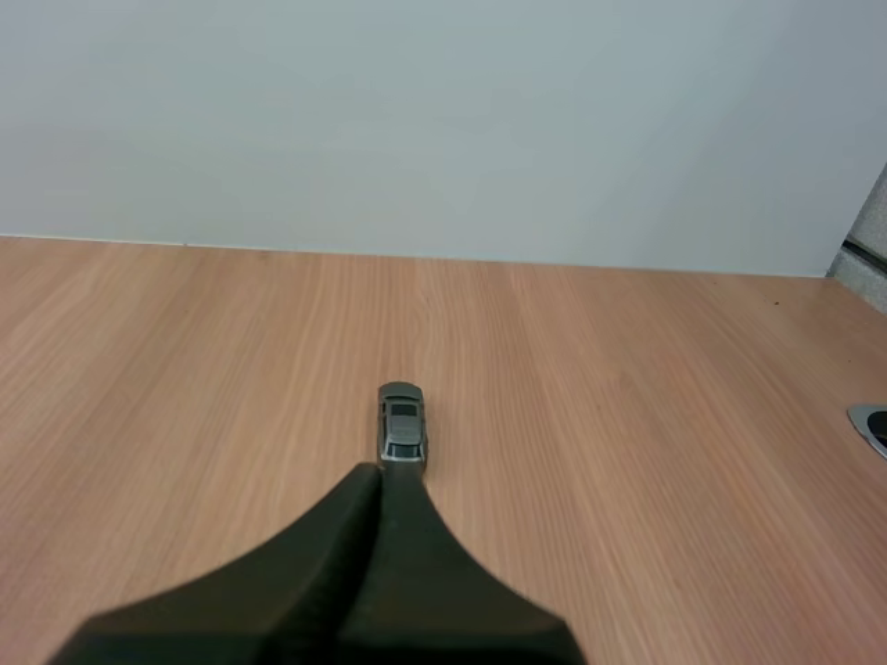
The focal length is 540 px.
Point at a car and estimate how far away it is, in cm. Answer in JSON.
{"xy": [402, 402], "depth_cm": 30.0}
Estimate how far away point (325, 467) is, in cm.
28.2
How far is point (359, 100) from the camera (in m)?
0.411
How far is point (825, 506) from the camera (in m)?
0.292
